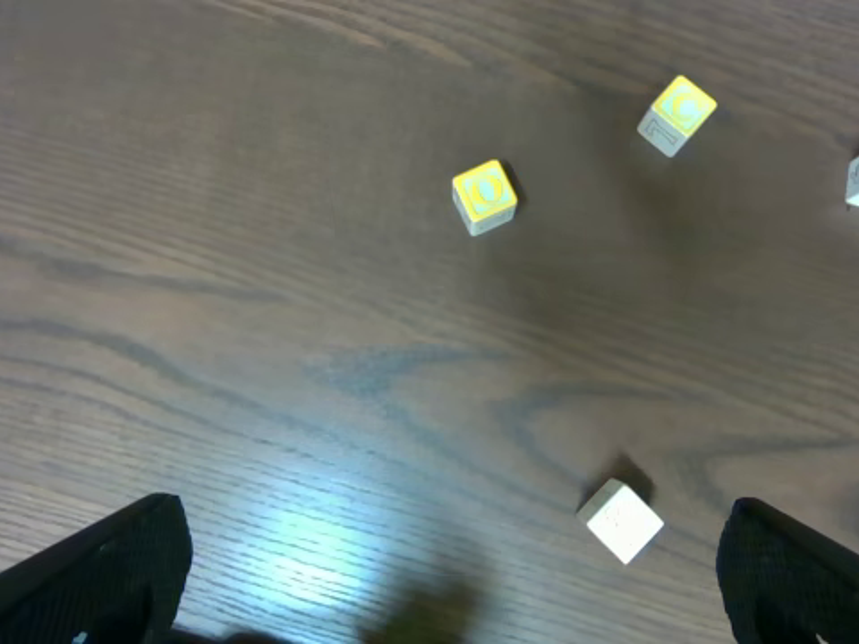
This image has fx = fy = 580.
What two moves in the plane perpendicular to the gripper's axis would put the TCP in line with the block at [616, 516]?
right 9.0 cm and down 15.8 cm
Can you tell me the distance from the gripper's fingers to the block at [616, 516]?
roughly 24.4 cm
